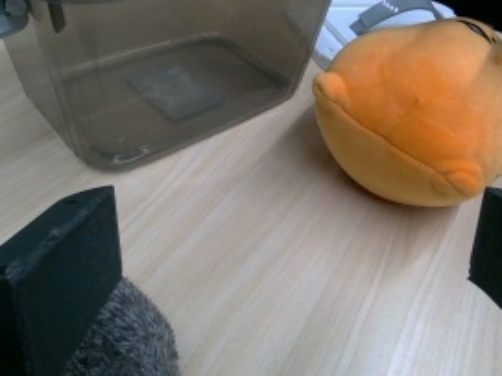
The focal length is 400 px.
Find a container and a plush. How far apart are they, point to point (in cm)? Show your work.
Container: pixel (161, 43), depth ≈ 21.1 cm
Plush: pixel (421, 107), depth ≈ 21.6 cm
Gap in the image plane ≈ 14.3 cm
Depth gap = 21.6 - 21.1 = 0.5 cm
Total distance = sqrt(gap in the image plane^2 + depth gap^2) = sqrt(14.3^2 + 0.5^2) = 14.3 cm
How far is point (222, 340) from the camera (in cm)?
19.5
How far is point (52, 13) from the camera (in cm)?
16.8
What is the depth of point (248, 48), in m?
0.263
